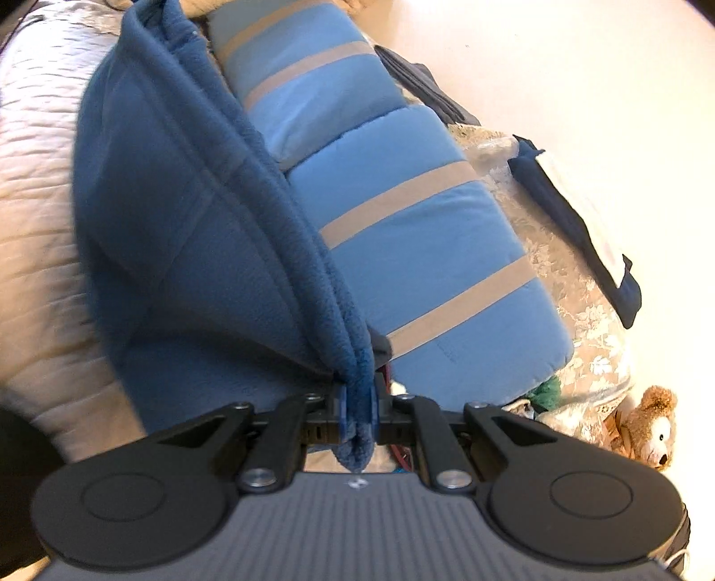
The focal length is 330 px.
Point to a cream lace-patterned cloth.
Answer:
(577, 286)

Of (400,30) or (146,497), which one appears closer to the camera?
(146,497)

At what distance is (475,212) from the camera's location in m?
0.543

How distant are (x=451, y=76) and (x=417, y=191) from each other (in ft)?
1.859

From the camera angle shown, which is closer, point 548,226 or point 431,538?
point 431,538

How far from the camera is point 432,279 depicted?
54.4 centimetres

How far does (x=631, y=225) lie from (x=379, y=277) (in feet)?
2.322

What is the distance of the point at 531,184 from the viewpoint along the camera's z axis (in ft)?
1.830

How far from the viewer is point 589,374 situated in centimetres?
57.4

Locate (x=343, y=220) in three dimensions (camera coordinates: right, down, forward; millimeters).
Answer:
(-23, -152, 588)

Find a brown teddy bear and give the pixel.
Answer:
(648,429)

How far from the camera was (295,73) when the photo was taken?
593mm

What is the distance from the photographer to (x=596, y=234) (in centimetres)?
51.3

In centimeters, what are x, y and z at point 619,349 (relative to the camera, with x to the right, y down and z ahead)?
(56.3, 9.6, 54.2)

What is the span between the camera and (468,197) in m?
0.548

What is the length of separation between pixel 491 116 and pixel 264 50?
2.046ft

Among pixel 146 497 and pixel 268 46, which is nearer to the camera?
pixel 146 497

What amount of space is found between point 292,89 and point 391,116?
0.225 metres

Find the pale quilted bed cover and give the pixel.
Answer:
[36, 179]

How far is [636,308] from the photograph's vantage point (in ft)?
1.683
